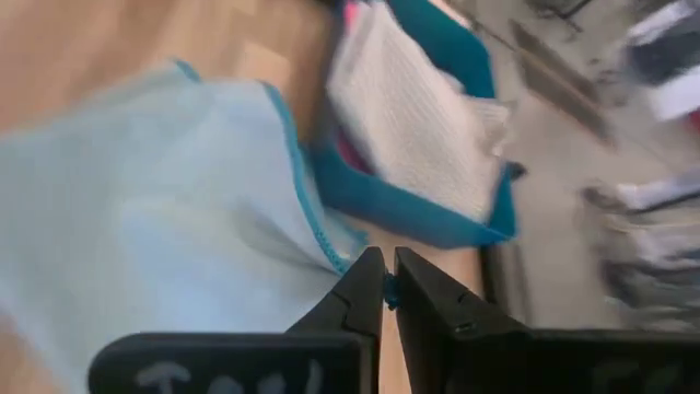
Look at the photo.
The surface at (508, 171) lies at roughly 0.332 m from the camera.
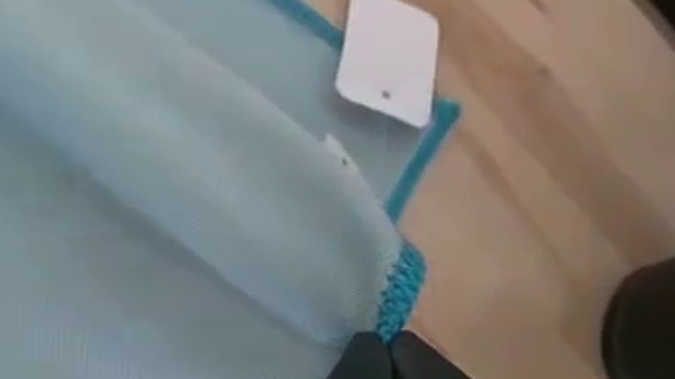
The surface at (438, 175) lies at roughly 0.232 m from the camera.
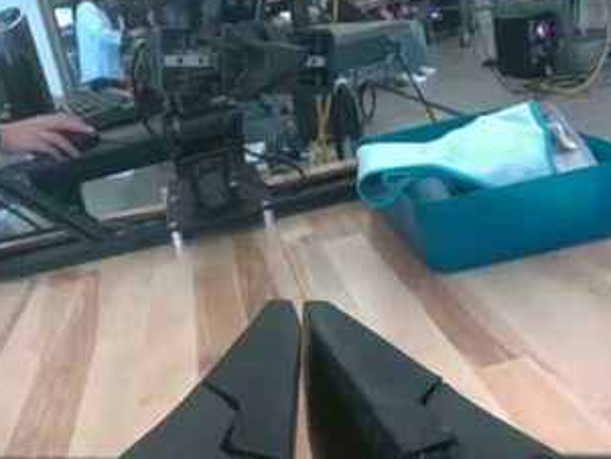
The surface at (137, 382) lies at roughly 0.477 m from the camera.
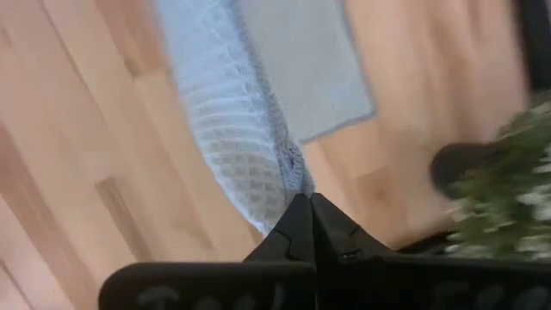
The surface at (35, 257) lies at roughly 0.306 m from the camera.
